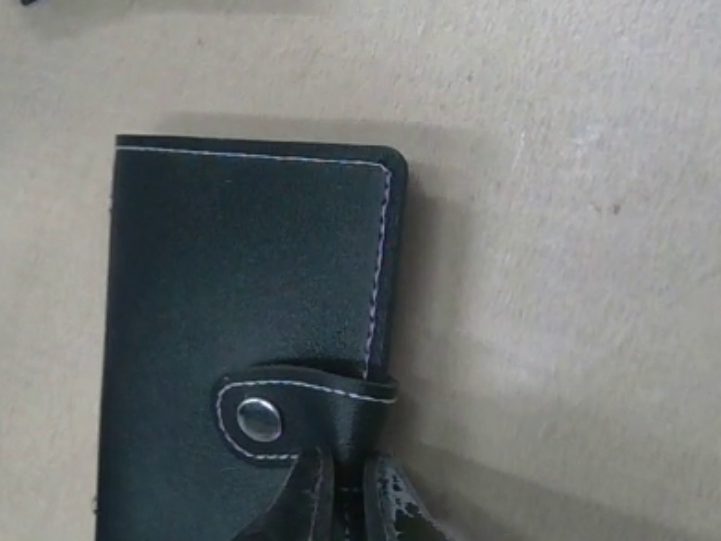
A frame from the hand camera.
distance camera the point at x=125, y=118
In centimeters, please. I'd say 20.3 centimetres.
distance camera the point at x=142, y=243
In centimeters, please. I'd say 17.1 centimetres.
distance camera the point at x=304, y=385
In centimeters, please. I'd say 14.4 centimetres.
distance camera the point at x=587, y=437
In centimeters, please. I'd say 14.0 centimetres.
